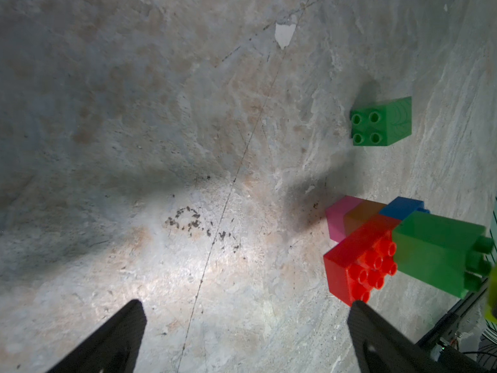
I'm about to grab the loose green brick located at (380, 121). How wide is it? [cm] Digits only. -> 3.3
